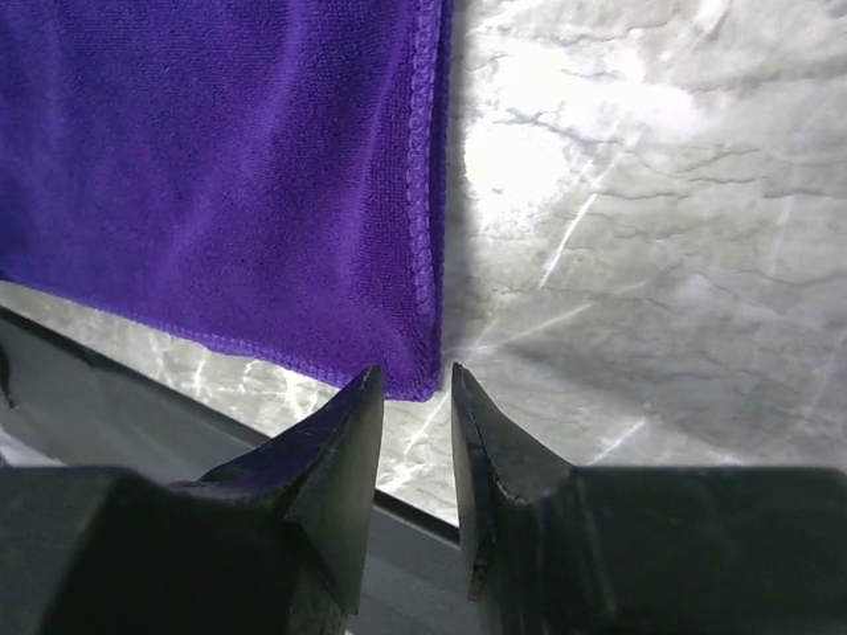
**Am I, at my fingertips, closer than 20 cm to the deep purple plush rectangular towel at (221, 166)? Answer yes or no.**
yes

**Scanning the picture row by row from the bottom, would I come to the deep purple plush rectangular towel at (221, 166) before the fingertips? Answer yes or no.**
no

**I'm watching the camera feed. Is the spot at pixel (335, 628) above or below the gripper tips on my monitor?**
below

